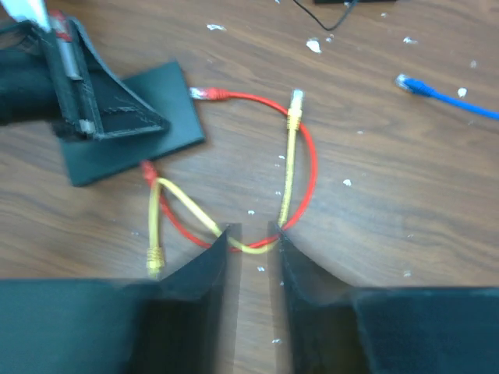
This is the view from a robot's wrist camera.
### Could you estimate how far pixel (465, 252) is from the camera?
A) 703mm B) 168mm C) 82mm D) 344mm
D

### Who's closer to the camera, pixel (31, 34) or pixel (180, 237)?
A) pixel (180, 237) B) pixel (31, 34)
B

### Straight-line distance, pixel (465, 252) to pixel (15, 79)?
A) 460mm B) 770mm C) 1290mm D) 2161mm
A

